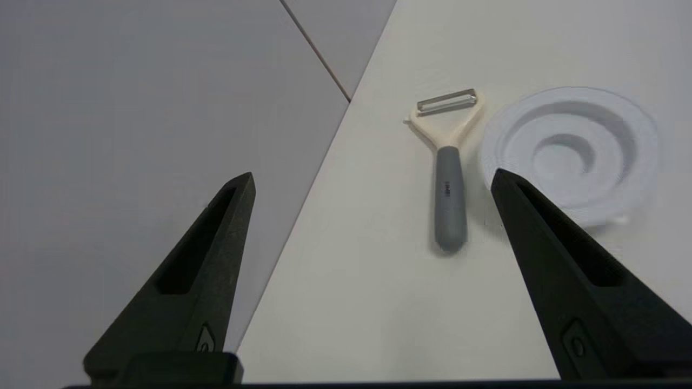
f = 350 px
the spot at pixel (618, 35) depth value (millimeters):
291
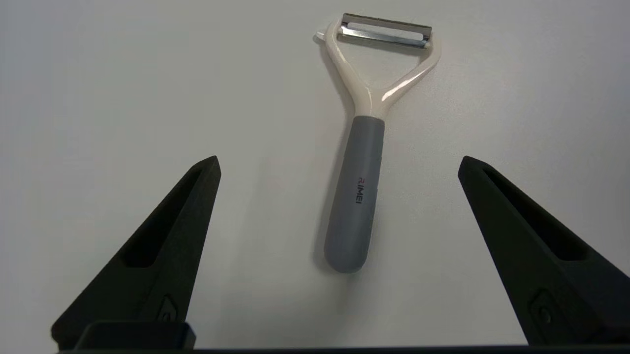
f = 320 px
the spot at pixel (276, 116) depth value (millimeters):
192
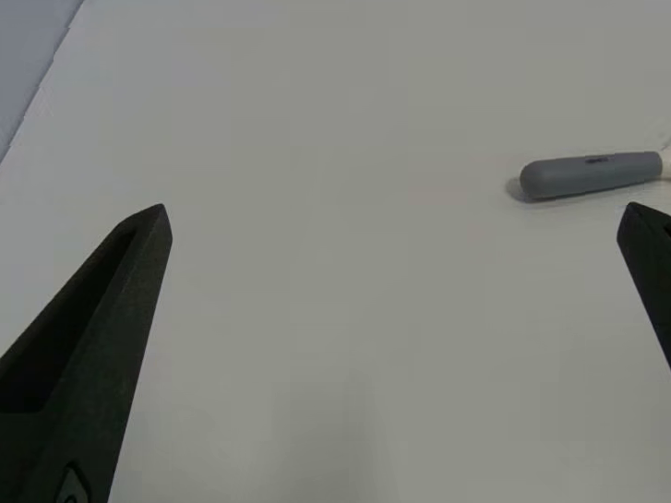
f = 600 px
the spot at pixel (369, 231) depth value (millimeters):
377
